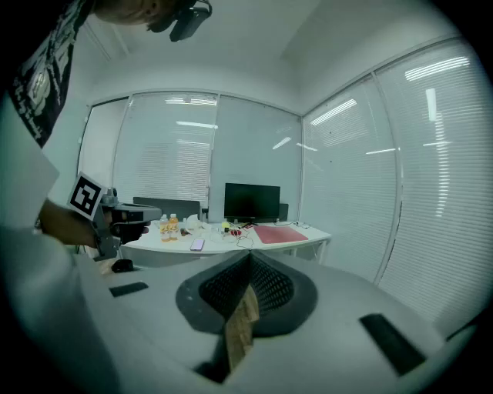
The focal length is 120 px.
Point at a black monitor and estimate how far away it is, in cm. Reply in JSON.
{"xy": [253, 202], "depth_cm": 124.1}
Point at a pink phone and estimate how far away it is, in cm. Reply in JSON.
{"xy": [198, 244], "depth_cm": 75.6}
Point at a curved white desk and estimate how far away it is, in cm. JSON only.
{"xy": [233, 245], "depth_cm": 81.6}
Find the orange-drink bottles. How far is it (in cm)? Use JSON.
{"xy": [172, 228], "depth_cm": 75.5}
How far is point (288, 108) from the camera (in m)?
1.468
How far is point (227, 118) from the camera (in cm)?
127.7
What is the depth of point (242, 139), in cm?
134.2
